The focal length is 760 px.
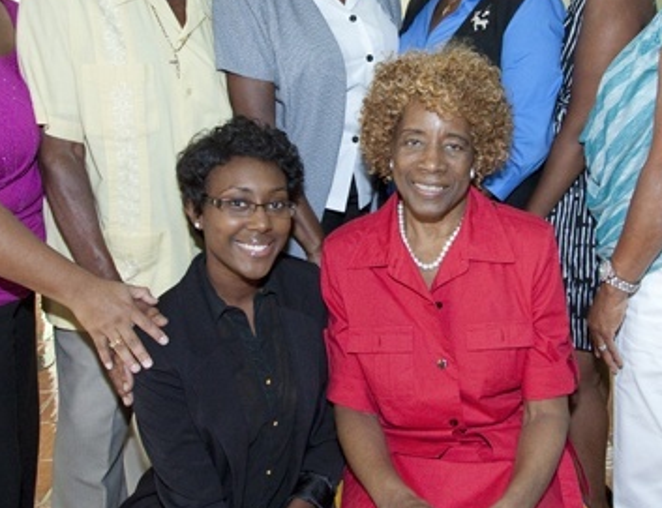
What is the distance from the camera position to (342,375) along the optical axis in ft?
5.71

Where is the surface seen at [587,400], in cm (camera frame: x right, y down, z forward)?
(74, 42, 215)

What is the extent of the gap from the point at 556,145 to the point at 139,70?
1.05 metres

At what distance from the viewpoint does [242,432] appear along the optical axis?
1662 millimetres

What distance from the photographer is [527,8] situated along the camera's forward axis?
1947mm

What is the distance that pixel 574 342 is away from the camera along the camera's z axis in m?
2.02

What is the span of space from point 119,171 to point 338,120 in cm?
56

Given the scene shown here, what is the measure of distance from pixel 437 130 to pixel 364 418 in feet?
2.18

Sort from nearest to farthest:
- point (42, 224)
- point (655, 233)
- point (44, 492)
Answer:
point (655, 233) → point (42, 224) → point (44, 492)

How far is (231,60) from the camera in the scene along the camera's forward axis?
6.30 feet

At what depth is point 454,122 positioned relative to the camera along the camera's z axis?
1.67 meters

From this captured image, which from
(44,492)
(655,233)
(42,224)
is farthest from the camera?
(44,492)

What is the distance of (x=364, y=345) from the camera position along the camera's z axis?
1.70m

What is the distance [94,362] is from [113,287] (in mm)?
376

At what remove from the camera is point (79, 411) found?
201cm

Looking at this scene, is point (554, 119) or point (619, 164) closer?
point (619, 164)

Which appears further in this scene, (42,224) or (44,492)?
(44,492)

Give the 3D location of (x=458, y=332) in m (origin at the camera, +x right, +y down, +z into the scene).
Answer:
(0.28, 0.17, 1.65)

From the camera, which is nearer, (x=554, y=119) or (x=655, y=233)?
(x=655, y=233)

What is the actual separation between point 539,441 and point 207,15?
4.36ft

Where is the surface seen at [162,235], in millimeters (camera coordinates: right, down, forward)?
(-395, -48, 1889)

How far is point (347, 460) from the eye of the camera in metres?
1.73

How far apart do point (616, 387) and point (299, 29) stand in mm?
1196
